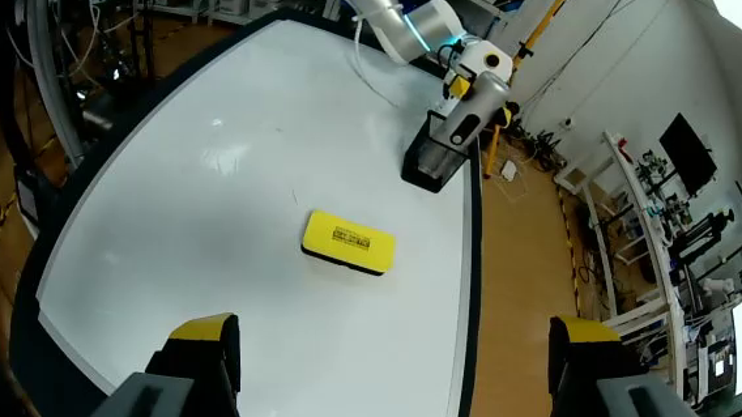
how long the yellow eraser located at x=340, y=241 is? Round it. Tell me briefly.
around 4 inches
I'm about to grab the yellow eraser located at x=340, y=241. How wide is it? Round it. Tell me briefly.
Approximately 2 inches.
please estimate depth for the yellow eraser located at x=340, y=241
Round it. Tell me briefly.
13 inches or so.
